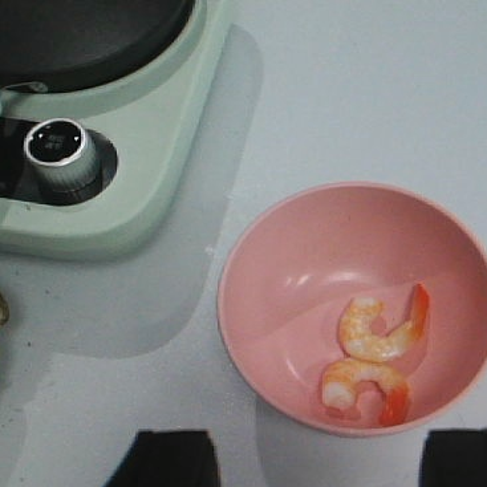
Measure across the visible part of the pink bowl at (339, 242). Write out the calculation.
Actual span ≈ 13.2 cm
Opposite edges: (264, 213), (452, 402)
Apparent span = √((452 - 264)² + (402 - 213)²) = 267 px
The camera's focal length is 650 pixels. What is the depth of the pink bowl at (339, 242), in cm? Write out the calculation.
Depth = focal length · actual span / apparent span = 650 · 13.2 / 267 = 32.1 cm
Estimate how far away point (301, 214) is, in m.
0.341
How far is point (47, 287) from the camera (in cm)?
38.1
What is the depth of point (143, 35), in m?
0.368
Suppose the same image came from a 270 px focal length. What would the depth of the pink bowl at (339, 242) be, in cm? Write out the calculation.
Depth = focal length · actual span / apparent span = 270 · 13.2 / 267 = 13.3 cm
